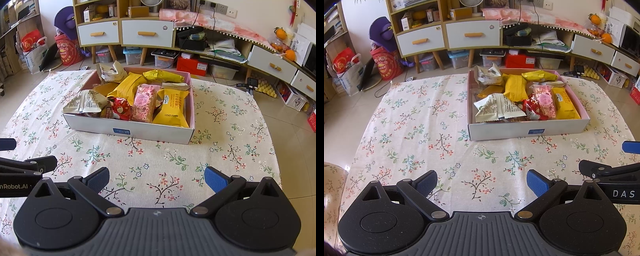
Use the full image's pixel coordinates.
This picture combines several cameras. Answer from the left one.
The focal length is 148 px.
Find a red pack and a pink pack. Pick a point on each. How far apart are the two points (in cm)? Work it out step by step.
Red pack: pixel (120, 107), depth ≈ 24.1 cm
Pink pack: pixel (143, 103), depth ≈ 26.2 cm
Offset in the image plane ≈ 3.8 cm
Depth offset = 26.2 - 24.1 = 2.1 cm
Total distance = sqrt(offset in the image plane^2 + depth offset^2) = sqrt(3.8^2 + 2.1^2) = 4.3 cm
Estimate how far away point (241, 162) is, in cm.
25.2
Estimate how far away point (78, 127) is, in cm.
27.1
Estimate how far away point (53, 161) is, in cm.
14.1
